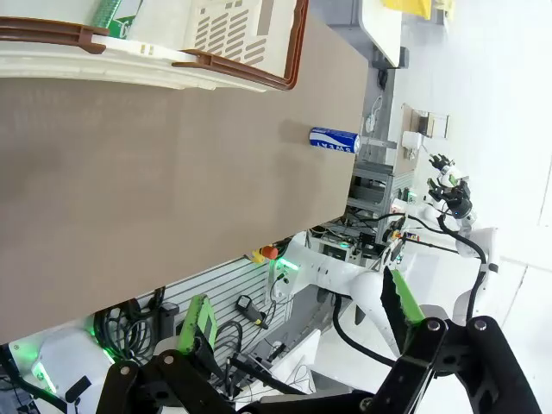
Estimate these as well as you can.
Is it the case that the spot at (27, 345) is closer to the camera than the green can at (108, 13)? no
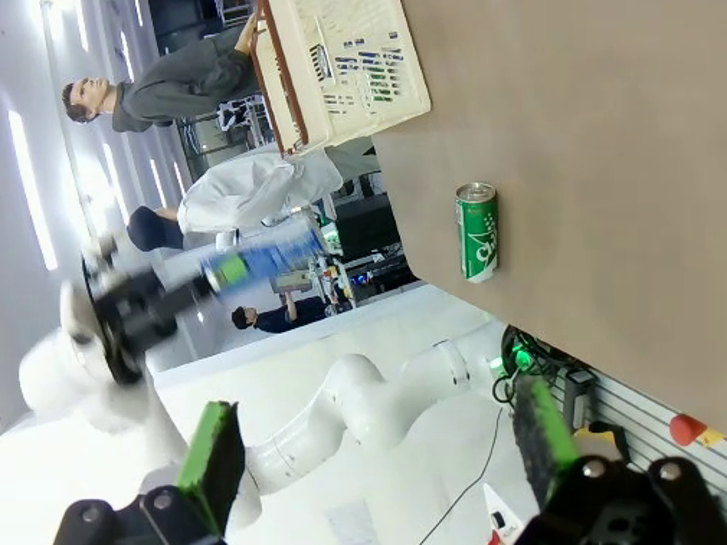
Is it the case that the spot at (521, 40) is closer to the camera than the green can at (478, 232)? yes
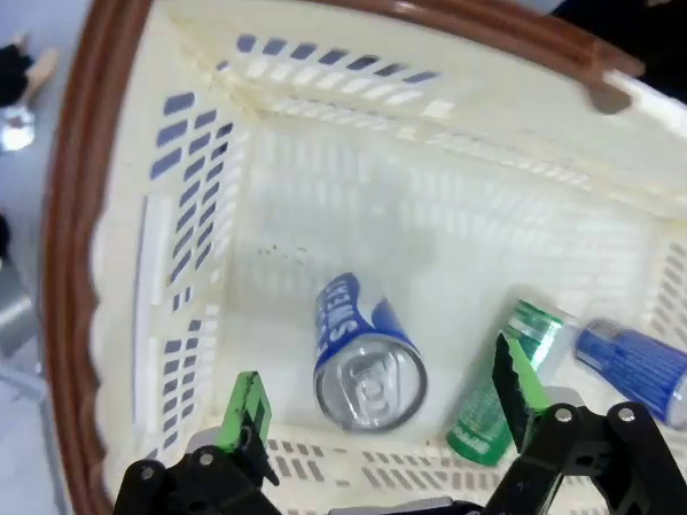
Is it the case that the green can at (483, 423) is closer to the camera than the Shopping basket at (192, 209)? no
